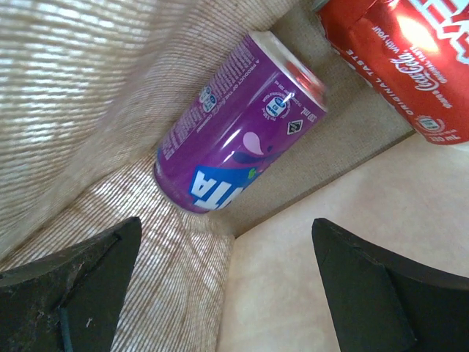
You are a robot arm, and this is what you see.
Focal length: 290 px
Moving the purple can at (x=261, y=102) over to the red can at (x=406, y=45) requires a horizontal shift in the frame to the right.
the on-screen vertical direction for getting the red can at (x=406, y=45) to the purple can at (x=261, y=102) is down
